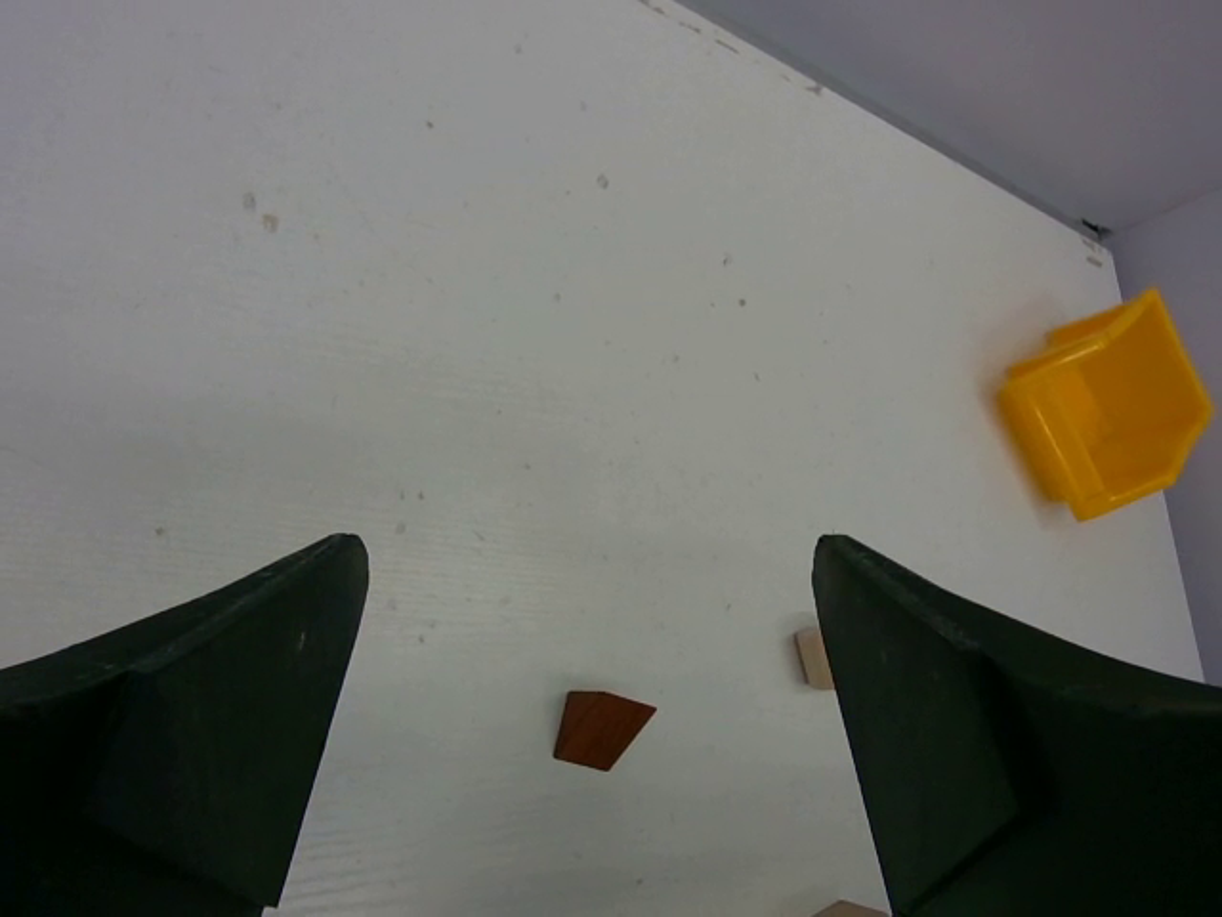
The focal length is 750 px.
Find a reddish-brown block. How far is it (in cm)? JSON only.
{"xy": [600, 725], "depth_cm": 32.2}
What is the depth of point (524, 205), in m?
0.380
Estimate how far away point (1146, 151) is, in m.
0.671
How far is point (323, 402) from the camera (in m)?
0.303
